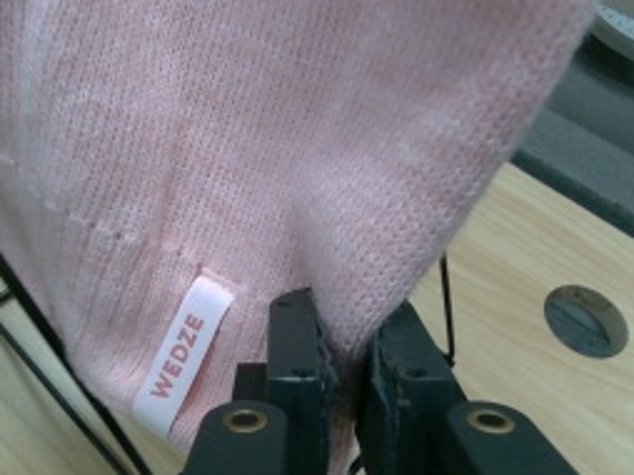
Find the distance between the round grey cap and the camera. Reply in plain English. Answer: Maybe 325 millimeters.
Quick one: is the round grey cap under 29 millimeters wide? Return a boolean. Answer: False
